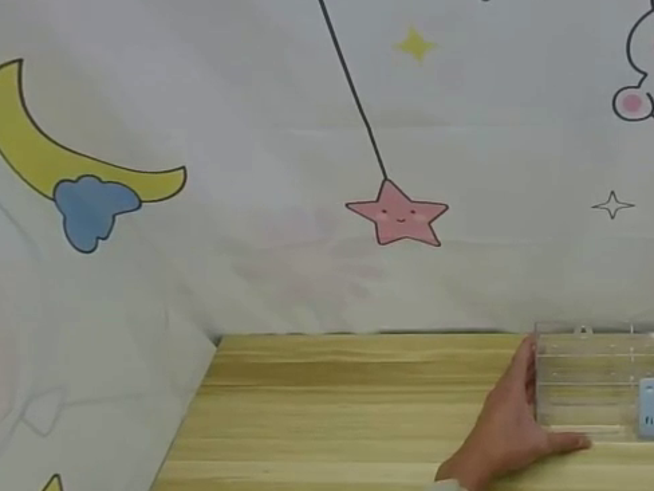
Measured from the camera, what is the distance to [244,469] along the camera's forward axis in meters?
0.739

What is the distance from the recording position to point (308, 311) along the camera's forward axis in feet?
2.711

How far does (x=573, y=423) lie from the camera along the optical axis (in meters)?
0.648

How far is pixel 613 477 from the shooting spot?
1.948ft

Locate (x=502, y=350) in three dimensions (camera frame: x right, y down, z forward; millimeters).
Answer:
(206, 140, 768)

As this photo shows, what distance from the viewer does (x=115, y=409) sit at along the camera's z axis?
2.384 feet

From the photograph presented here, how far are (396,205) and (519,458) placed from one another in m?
0.300

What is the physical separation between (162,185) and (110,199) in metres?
0.060

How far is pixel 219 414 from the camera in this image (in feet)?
2.641

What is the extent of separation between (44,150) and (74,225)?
0.078m

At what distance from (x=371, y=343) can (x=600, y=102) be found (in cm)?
43.1

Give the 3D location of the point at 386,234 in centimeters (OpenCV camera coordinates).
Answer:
(6.3, -1.3, 70.6)

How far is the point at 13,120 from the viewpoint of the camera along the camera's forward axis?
2.164 ft

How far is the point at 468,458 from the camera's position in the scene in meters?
0.586

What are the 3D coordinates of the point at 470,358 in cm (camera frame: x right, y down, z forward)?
(16.7, 14.9, 76.8)

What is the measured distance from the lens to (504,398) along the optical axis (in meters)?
0.631
